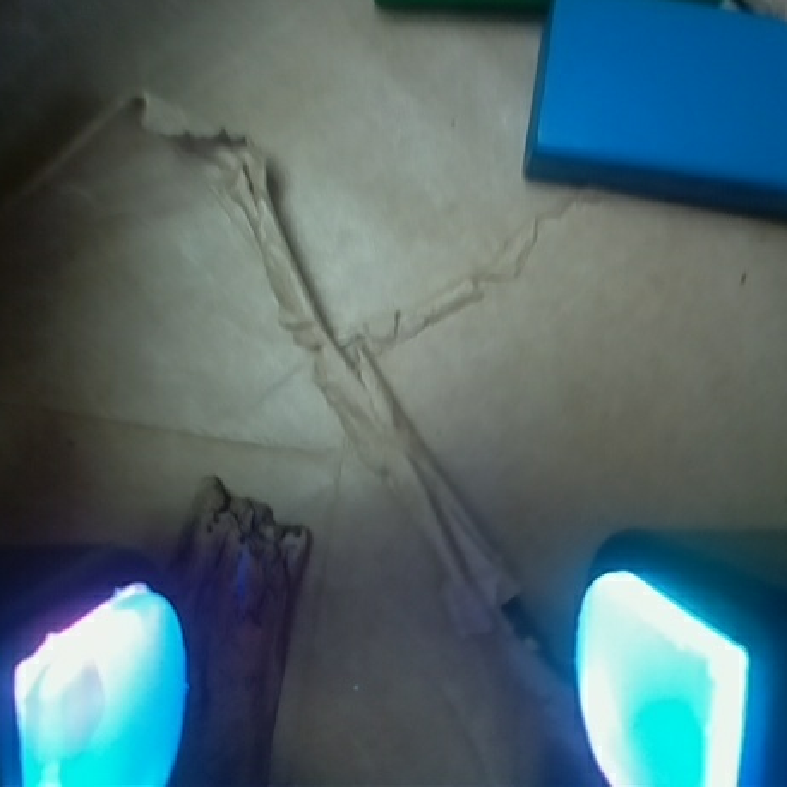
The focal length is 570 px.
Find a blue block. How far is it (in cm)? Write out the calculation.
Position in the image: (714, 102)
Opposite edges: (706, 206), (737, 11)
Apparent span = sqrt((737 - 706)^2 + (206 - 11)^2) = 197 px
Real span ≈ 3.2 cm
Depth = focal length * real span / apparent span = 570 * 3.2 / 197 = 9.3 cm
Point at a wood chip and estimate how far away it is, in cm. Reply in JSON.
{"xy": [240, 624], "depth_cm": 10.5}
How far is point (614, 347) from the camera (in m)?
0.104
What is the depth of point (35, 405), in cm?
10.8
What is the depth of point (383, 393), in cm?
10.5
